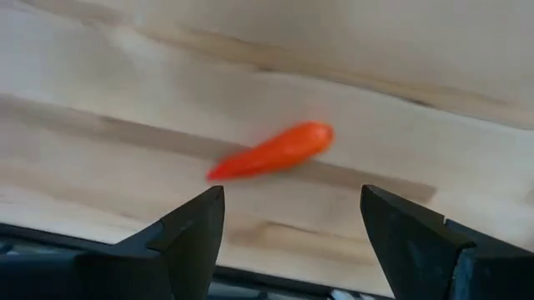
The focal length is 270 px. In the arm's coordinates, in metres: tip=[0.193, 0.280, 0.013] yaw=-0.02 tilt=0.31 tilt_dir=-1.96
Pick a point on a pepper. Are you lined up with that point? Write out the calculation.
Pepper: pixel (271, 152)
Going straight down, the gripper lands at: (300, 169)
Error right in the image ≈ -0.012 m
Error up in the image ≈ 0.014 m
Image right, in the arm's axes = (cos(yaw), sin(yaw)) = (cos(-0.02), sin(-0.02)) = (1.000, -0.020)
Image up, in the arm's axes = (-sin(yaw), cos(yaw)) = (0.020, 1.000)
Move = error right × image right + error up × image up = -0.012 × (1.000, -0.020) + 0.014 × (0.020, 1.000) = (-0.012, 0.014) m
New position = tip + move = (0.193, 0.280) + (-0.012, 0.014) = (0.181, 0.294) m
Length of the move = √((-0.012)² + 0.014²) = 0.018 m
Lined up (within 0.02 m)? 0.018 < 0.02, so yes
